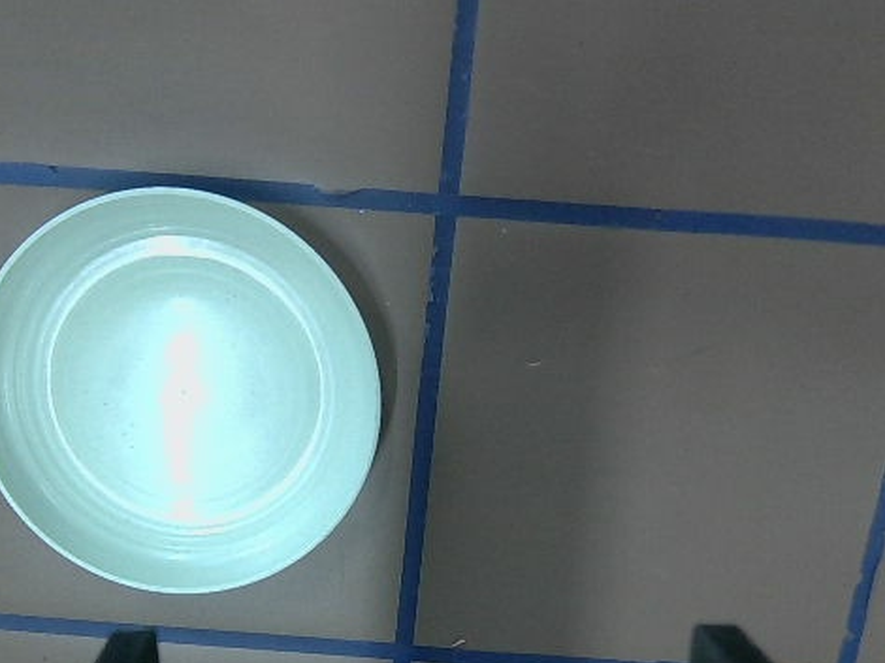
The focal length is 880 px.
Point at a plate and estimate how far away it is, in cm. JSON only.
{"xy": [176, 404], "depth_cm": 43.4}
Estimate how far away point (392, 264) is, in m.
0.420
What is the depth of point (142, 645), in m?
0.138
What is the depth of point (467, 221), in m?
0.414
